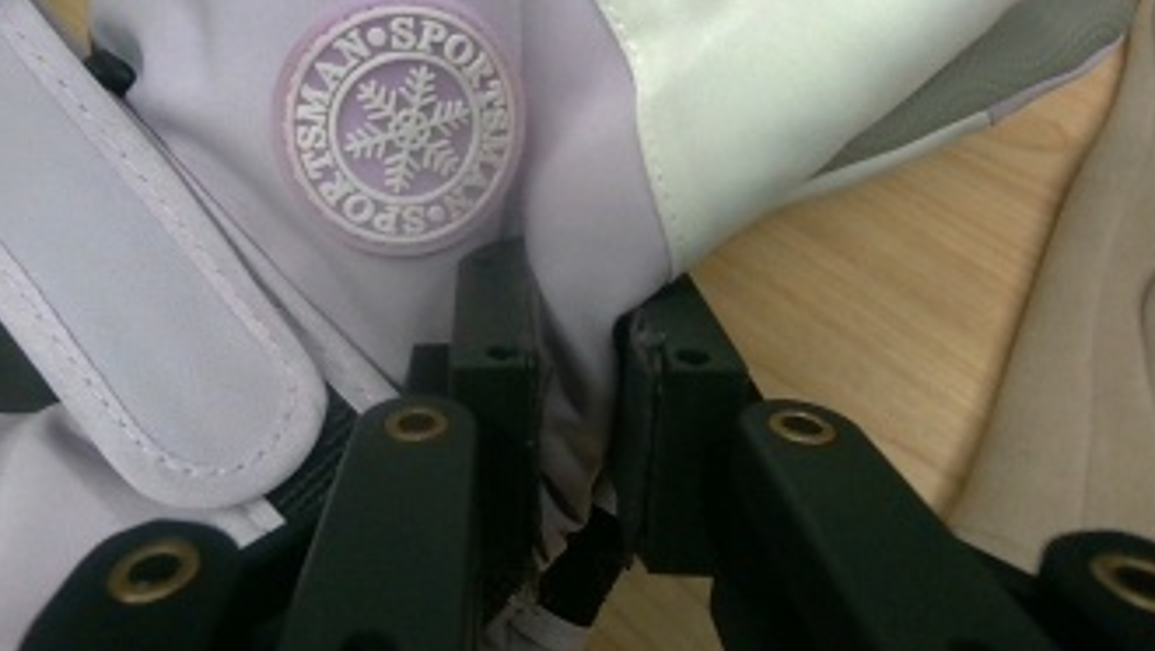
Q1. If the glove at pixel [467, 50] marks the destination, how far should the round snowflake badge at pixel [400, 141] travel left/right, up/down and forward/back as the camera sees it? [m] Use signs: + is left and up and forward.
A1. (-0.007, 0.009, -0.001)

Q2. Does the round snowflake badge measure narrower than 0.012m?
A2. No

